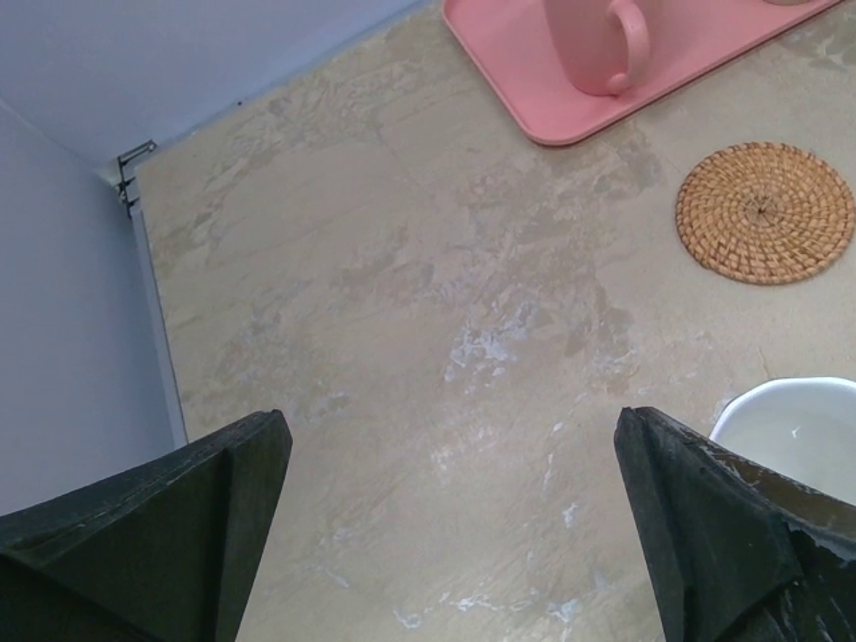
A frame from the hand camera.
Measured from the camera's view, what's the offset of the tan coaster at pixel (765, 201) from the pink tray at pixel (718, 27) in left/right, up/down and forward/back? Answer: Right 1mm, down 150mm, back 69mm
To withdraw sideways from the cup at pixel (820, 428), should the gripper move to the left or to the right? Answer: Left
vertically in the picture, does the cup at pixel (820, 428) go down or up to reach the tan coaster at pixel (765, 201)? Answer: Up
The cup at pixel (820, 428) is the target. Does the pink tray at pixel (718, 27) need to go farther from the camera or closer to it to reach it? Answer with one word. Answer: Closer
